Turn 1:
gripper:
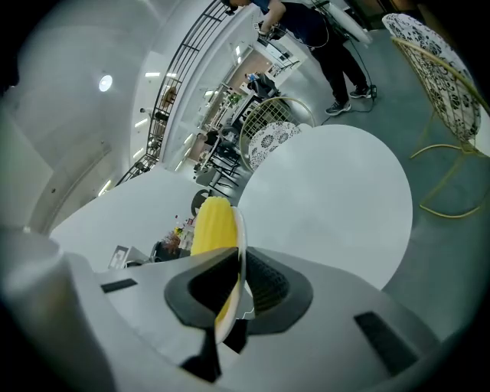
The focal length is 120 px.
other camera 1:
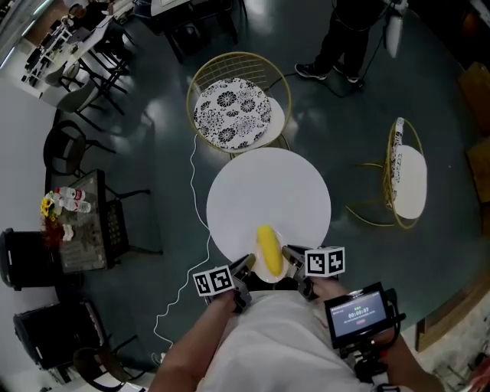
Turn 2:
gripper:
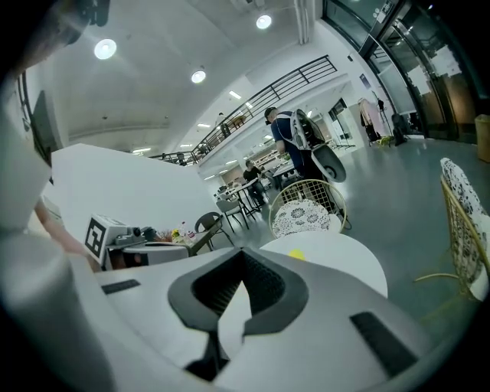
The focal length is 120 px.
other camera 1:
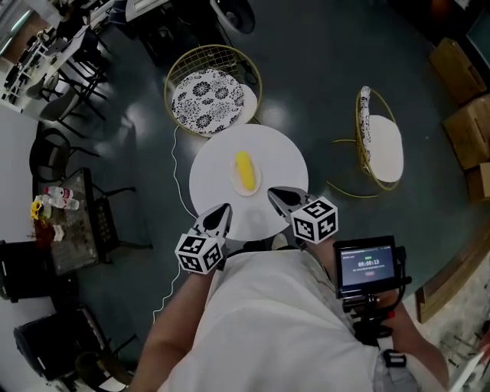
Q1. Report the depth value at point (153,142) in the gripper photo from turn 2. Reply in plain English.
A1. Close to 4.9 m.

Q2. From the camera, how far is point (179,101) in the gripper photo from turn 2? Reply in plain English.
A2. Point (179,101) in the gripper photo from turn 2 sits about 3.7 m away.

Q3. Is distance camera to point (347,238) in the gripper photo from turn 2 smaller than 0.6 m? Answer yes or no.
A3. yes

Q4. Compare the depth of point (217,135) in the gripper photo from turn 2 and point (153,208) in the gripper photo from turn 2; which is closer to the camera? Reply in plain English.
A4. It looks like point (153,208) in the gripper photo from turn 2 is nearer.

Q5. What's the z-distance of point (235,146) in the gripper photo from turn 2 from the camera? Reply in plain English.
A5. Its depth is about 5.0 m.

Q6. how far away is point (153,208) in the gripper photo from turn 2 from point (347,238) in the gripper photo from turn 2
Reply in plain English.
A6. Approximately 3.1 m.

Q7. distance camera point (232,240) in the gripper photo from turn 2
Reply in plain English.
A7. About 2.2 m.

